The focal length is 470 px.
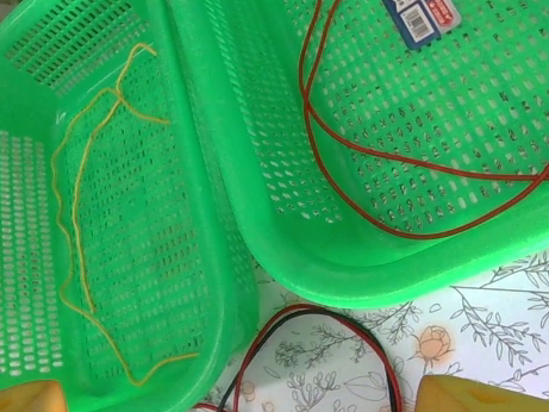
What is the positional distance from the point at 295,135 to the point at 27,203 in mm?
287

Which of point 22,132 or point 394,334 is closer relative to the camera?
point 394,334

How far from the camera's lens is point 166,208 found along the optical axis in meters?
0.39

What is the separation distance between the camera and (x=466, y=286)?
0.896 feet

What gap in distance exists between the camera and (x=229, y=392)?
0.32m

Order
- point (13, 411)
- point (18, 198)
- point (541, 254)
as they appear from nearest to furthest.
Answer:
1. point (13, 411)
2. point (541, 254)
3. point (18, 198)

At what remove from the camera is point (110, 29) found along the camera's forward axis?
0.43m

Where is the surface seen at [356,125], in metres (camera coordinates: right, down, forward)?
(0.055, -0.054, 0.324)

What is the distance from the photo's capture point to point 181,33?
289 millimetres

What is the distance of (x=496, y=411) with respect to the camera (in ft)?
0.25

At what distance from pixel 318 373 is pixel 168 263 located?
151 millimetres

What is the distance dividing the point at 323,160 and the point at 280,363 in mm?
141

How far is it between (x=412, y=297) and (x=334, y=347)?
0.390ft

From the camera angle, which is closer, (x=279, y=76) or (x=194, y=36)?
(x=194, y=36)

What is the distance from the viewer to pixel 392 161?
0.31 m

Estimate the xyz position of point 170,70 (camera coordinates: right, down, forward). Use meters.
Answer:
(-0.064, -0.084, 0.287)

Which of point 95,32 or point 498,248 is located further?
point 95,32

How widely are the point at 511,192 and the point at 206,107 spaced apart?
0.582 feet

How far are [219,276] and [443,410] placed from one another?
16.4cm

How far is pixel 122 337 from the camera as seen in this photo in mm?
382

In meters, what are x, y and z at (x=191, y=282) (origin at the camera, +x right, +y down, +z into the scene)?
(-0.066, 0.060, 0.360)

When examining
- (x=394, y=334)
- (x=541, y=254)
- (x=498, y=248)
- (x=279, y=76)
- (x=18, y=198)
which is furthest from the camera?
(x=18, y=198)

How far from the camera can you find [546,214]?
0.582 feet
